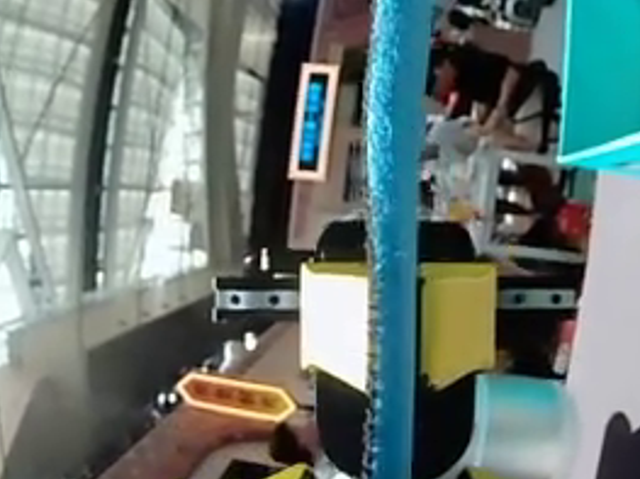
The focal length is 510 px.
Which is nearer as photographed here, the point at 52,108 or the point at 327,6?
the point at 52,108

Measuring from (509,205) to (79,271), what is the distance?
462.6 centimetres

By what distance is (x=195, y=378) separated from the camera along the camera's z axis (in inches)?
211.13

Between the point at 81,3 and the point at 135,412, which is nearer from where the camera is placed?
the point at 81,3

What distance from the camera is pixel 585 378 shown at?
0.76 metres

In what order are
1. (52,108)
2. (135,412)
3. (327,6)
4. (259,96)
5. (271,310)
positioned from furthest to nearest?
1. (259,96)
2. (327,6)
3. (135,412)
4. (52,108)
5. (271,310)

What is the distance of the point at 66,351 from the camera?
5.04 meters

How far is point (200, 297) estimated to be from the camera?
6995 millimetres

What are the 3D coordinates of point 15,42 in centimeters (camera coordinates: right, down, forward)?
(-319.9, -207.3, 437.0)

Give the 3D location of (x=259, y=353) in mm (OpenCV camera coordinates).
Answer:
(-885, 1609, 7152)

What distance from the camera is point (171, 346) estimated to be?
254.80 inches

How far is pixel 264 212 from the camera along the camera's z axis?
24.787 ft

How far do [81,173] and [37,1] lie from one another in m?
2.04

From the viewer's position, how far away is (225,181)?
7.06 meters

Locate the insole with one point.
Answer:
[390, 173]

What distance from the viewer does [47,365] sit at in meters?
4.78

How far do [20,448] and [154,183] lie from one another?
11.612ft

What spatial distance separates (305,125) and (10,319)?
15.247 ft
